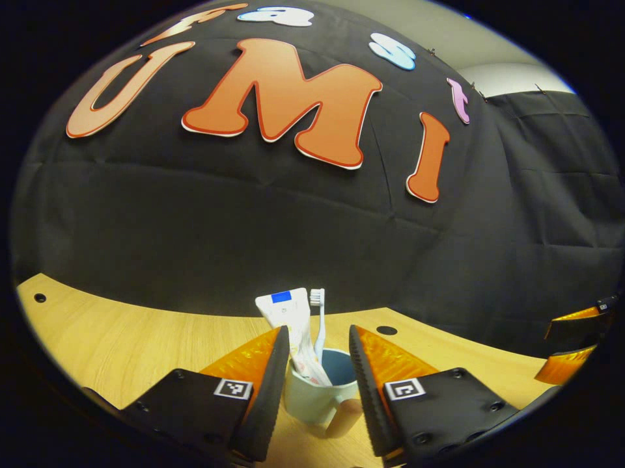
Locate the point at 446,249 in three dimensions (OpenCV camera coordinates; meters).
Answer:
(0.508, 0.063, 0.674)

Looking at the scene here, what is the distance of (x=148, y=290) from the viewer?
0.327m

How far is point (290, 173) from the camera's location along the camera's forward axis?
385mm

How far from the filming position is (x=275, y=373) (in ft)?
0.274

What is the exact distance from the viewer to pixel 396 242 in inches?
22.07

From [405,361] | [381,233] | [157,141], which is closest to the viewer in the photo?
[405,361]

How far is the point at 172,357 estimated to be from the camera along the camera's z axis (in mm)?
243

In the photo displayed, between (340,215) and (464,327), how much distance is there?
0.748m

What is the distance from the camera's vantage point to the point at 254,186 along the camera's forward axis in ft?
1.202

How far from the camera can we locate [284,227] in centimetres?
41.6

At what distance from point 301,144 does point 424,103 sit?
45.8 centimetres

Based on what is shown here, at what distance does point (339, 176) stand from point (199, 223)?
302mm

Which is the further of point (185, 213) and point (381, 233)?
point (381, 233)

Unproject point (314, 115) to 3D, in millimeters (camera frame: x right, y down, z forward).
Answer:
(3, -274, 359)

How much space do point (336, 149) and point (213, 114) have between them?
0.854 ft

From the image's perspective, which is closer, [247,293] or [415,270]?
[247,293]

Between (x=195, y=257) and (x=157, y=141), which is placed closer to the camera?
(x=157, y=141)

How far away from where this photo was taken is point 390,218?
0.523m

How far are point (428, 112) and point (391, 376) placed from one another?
0.715 m

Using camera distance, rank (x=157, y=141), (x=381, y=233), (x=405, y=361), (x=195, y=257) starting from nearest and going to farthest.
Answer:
(x=405, y=361) → (x=157, y=141) → (x=195, y=257) → (x=381, y=233)

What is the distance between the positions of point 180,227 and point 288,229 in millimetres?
214

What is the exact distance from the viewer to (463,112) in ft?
1.736

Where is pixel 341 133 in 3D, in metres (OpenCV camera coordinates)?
(0.060, -0.243, 0.393)
